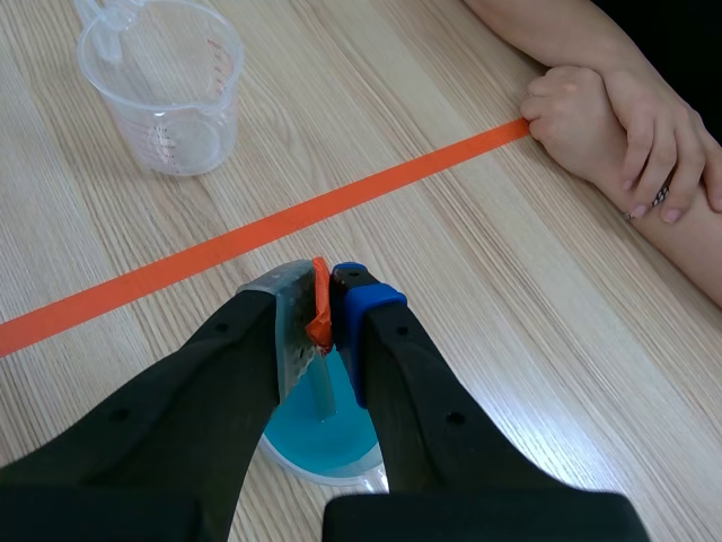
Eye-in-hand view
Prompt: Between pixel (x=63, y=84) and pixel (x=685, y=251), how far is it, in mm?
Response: Roughly 531 millimeters in a straight line.

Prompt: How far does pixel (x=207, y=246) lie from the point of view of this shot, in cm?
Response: Its depth is about 31.1 centimeters.

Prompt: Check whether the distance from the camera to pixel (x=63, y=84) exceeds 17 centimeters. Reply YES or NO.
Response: YES

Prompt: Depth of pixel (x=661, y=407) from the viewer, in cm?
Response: Around 34.1 centimeters.

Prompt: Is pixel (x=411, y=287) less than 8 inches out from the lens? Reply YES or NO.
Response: NO

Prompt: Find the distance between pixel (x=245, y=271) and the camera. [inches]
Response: Depth: 12.2 inches.

